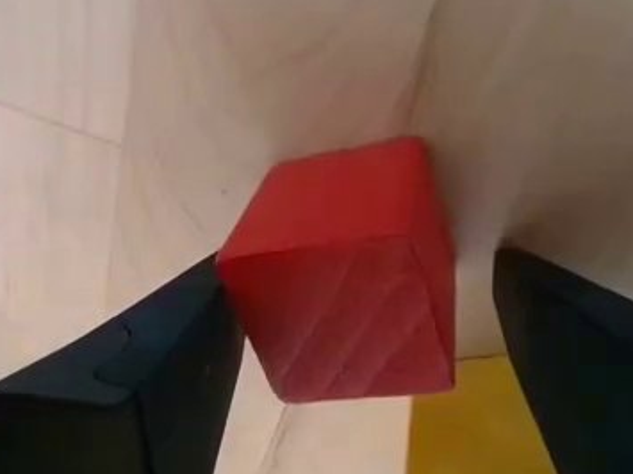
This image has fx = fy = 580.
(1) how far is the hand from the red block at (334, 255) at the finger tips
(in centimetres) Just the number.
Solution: 3.1
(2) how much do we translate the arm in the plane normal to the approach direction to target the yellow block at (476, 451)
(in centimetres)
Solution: right by 1.7, down by 2.5
